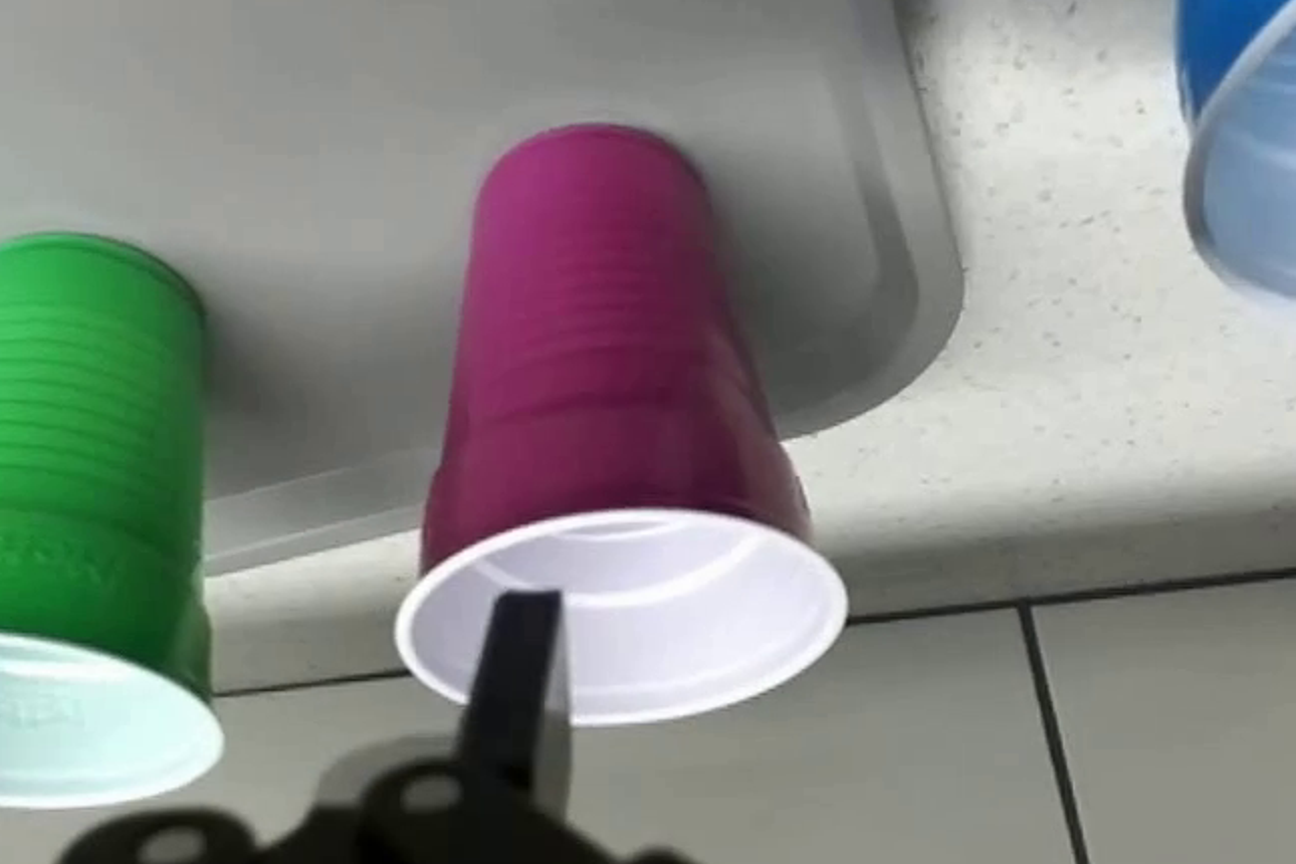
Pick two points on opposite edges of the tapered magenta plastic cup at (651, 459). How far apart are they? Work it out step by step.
True size: about 13.0 cm
Edges: (601, 723), (704, 182)
Size in the image = sqrt((704 - 601)^2 + (723 - 182)^2) = 551 px
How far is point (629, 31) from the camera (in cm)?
32.3
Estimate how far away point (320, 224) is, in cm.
36.5
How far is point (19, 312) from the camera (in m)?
0.343
